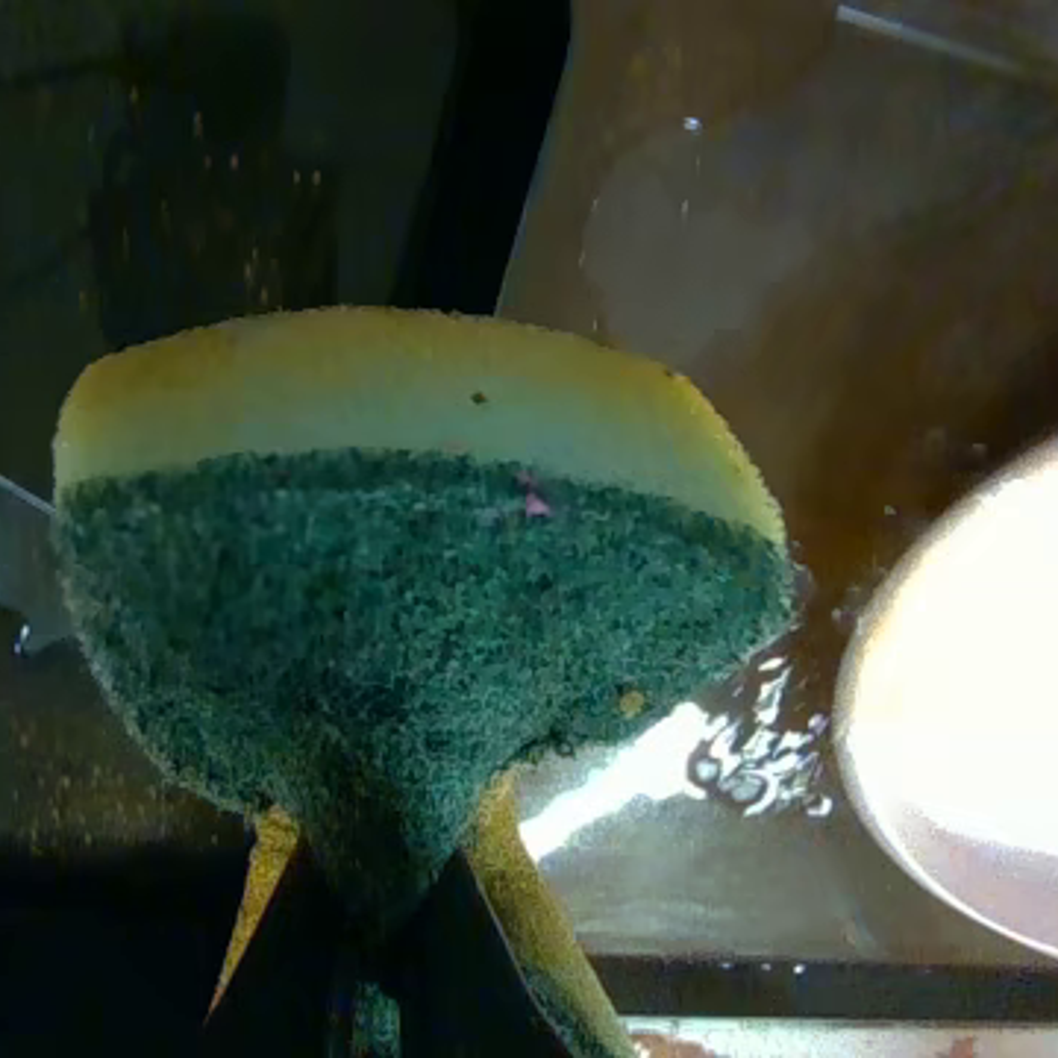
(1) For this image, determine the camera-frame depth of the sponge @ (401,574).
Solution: 0.074 m or so.
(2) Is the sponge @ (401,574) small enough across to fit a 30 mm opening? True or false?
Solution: False
